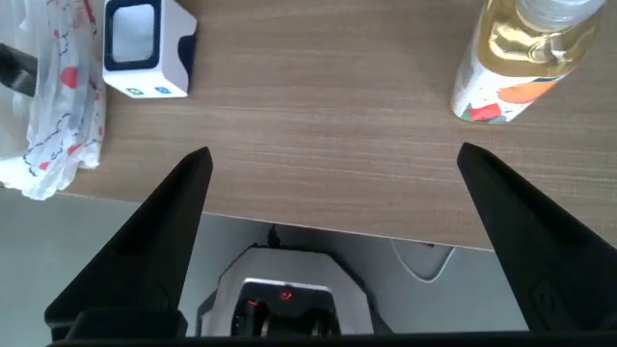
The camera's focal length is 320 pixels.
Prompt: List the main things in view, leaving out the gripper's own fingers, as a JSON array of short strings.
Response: ["clear bottle of liquid", "small white and dark blue box", "white plastic bag with red marks", "wood-grain tabletop", "grey and black device", "white cable"]

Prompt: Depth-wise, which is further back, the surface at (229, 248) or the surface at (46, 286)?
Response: the surface at (46, 286)

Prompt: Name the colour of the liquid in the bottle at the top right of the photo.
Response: Golden yellow

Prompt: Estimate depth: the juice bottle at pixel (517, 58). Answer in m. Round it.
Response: 0.19 meters

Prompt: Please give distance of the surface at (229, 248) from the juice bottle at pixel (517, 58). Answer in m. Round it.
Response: 1.08 meters

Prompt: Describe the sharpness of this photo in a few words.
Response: Slightly soft, low resolution

